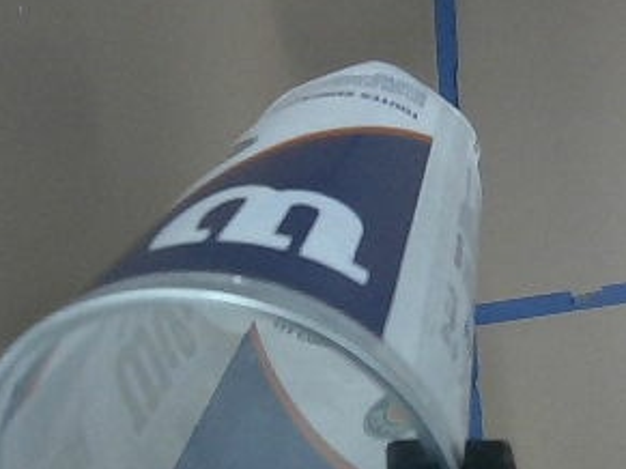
> How far off is the spot at 446,72 from whoever took this picture? Reply in plain English.
I'd say 439 mm.
> Guess how far the spot at 9,138 is from the lens. Reply in plain English.
That's 401 mm.
> Need depth of the spot at 20,186 from the camera. Reply in plain English.
Depth: 404 mm.
> What depth does the camera see the spot at 289,424 at? Reply in plain English.
Looks like 201 mm.
> What is the depth value of the spot at 158,18? Reply in plain English.
That's 408 mm.
> Say which is nearer to the lens: the spot at 285,285 or the spot at 568,265. Reply in plain English.
The spot at 285,285 is closer.
